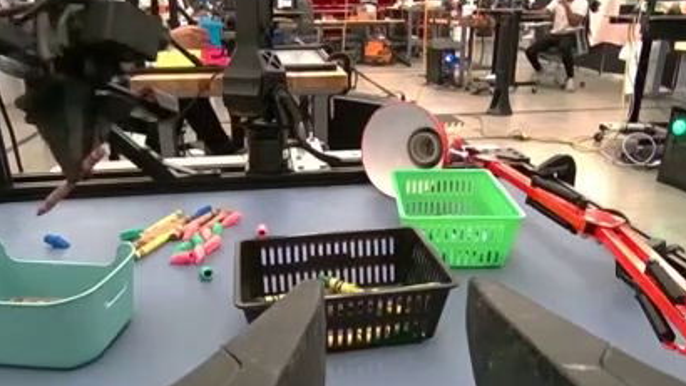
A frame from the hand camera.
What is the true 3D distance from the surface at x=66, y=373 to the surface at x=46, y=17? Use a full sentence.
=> The vector from the surface at x=66, y=373 to the surface at x=46, y=17 has a length of 0.26 m.
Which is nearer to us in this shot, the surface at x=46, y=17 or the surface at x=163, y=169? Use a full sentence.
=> Of the surface at x=163, y=169 and the surface at x=46, y=17, the one nearer the lens is the surface at x=46, y=17.
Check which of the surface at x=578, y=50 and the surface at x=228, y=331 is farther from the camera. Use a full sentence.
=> As for the surface at x=578, y=50 and the surface at x=228, y=331, the farther away is the surface at x=578, y=50.
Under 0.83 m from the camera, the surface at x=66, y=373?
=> Yes
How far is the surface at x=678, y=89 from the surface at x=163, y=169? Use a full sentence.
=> In the real scene, the surface at x=678, y=89 and the surface at x=163, y=169 are separated by 3.83 m, point to point.
